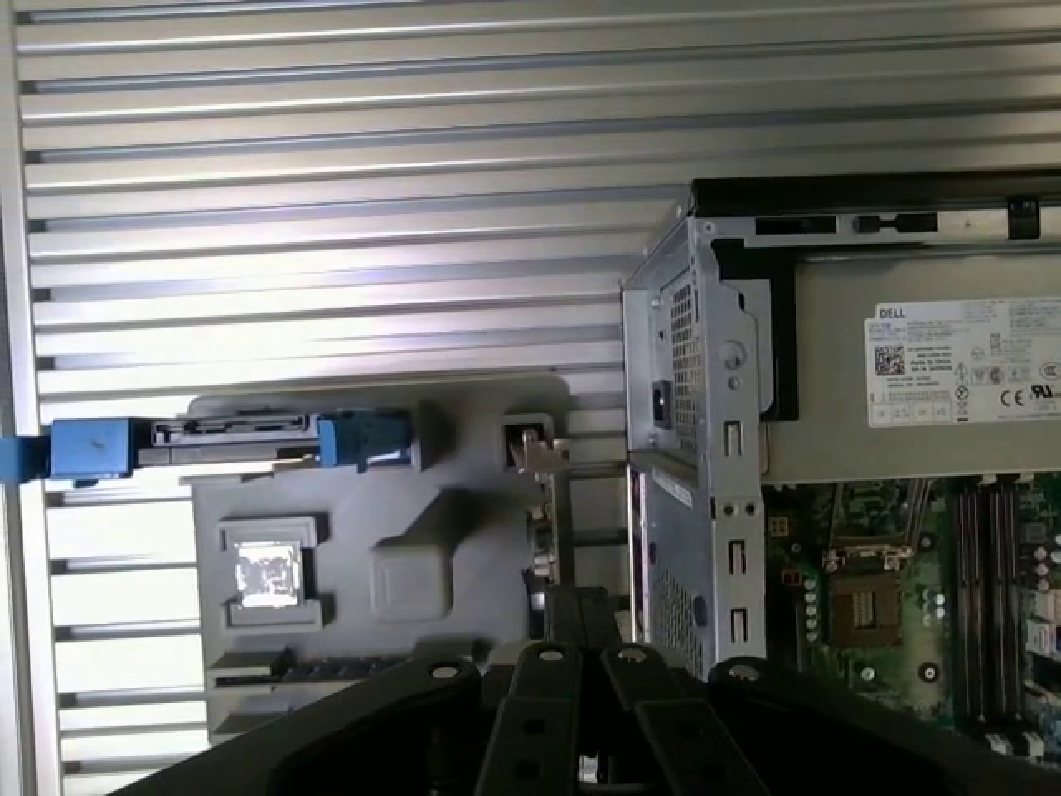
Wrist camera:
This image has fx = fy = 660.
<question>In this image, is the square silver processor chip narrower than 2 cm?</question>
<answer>No</answer>
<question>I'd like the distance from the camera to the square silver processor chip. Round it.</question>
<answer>36 cm</answer>
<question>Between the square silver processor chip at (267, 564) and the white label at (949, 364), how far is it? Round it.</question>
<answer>34 cm</answer>
